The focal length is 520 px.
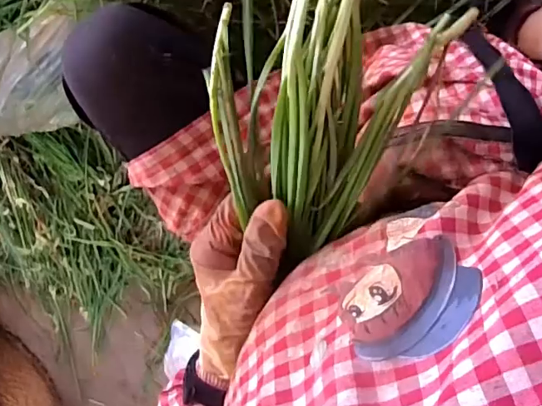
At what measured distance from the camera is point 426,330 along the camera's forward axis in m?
0.21

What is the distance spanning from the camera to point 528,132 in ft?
1.01

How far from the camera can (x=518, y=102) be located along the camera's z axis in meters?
0.32

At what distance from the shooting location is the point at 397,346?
21.1cm

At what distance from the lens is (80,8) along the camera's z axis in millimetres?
530

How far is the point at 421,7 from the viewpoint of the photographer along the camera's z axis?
1.822 feet

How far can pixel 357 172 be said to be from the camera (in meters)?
0.28

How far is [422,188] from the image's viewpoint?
0.33m

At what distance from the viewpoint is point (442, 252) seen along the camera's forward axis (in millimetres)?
241
